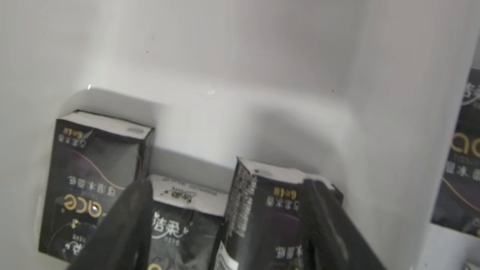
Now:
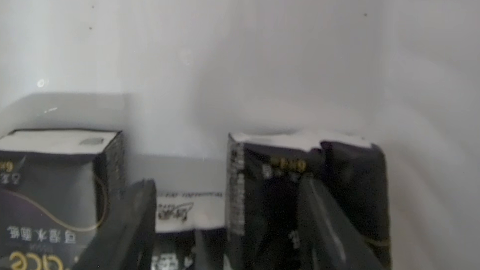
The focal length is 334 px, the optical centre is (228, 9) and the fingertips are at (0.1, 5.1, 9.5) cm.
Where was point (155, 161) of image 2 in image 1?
[173, 155]
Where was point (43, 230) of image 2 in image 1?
[94, 183]
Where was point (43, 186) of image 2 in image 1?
[101, 154]
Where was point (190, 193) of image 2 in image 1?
[195, 185]
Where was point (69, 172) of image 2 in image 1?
[121, 147]
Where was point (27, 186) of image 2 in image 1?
[89, 151]
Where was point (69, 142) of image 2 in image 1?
[120, 127]
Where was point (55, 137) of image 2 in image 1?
[109, 122]
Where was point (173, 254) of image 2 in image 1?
[177, 222]
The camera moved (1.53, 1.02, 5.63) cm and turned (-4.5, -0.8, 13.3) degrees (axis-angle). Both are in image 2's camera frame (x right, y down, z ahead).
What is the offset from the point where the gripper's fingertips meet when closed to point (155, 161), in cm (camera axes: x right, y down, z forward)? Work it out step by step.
In image 1: (173, 155)
Lens distortion: small, but non-square pixels can throw off triangulation
Depth by eye ≈ 12.5 cm
Right of the camera ≈ -2.7 cm
Down from the camera ≈ 5.3 cm
From the fingertips = (right, down, depth) - fingertips = (-2.7, 5.3, 12.5) - (0.1, 5.1, 9.5) = (-2.8, 0.2, 3.0) cm
Would closing now pinch that exact spot? no
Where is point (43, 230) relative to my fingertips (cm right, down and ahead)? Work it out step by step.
In image 1: (94, 183)
Lens distortion: small
Corrected for the turn = (94, 183) rotated by (4.5, 0.8, -13.3) degrees = (143, 174)
Parallax in x = 143 - 43 = 100 px
Pixels from centre = 143 - 228 = -85 px
Depth = (focal length · move right - pixels from centre · move ahead) / parallax = (334 · 1.53 - (-85) · 5.63) / 100 = (511.02 - (-478.55)) / 100 = 989.57 / 100 = 9.9 cm
Right of the camera ≈ -5.5 cm
Down from the camera ≈ 6.1 cm
From the fingertips = (right, down, depth) - fingertips = (-5.5, 6.1, 9.9) - (0.1, 5.1, 9.5) = (-5.6, 1.0, 0.4) cm
Would closing now pinch that exact spot? no
